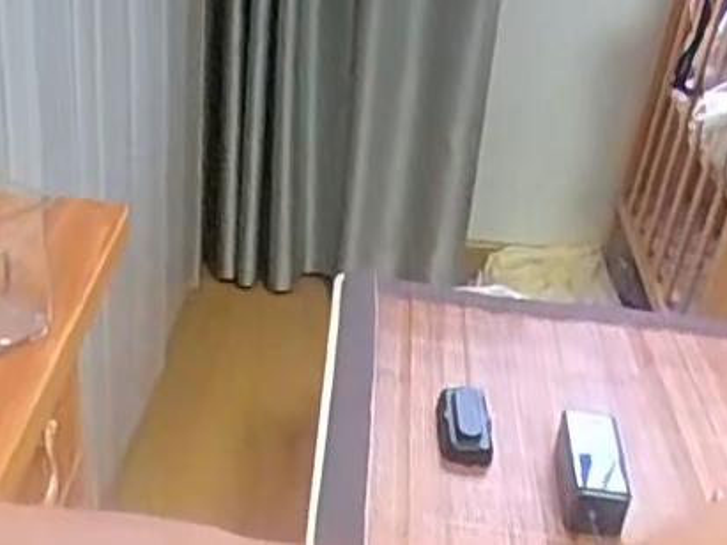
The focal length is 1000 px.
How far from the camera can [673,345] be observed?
120.5 centimetres

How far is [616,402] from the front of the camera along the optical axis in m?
1.11

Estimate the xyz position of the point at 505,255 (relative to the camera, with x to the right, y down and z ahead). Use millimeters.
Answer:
(286, -34, 2037)

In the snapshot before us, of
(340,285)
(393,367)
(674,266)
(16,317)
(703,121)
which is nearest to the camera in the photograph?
(16,317)

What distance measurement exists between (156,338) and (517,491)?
795 mm

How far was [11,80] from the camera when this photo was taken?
881mm

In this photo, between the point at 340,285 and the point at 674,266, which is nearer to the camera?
the point at 340,285

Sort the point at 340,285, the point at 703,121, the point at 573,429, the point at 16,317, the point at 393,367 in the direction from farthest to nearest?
the point at 703,121 → the point at 340,285 → the point at 393,367 → the point at 573,429 → the point at 16,317

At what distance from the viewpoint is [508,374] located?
1.11 meters

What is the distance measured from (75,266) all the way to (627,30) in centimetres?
177.3

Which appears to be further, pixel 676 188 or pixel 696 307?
pixel 676 188

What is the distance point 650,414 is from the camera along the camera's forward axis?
1091 mm

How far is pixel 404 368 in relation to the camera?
3.791ft

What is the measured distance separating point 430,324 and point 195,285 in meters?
0.68

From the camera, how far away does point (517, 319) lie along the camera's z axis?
122.7 centimetres

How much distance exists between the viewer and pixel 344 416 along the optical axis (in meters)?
1.18

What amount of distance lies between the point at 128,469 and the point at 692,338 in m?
0.85

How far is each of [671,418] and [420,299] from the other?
1.125 ft

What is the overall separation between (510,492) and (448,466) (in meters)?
0.07

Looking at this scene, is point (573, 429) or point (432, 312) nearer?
point (573, 429)

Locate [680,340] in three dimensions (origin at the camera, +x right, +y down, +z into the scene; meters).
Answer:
(0.380, 0.082, 1.214)

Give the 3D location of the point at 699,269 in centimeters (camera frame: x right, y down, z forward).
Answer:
(50.7, -0.4, 152.6)

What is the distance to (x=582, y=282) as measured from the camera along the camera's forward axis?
1935mm
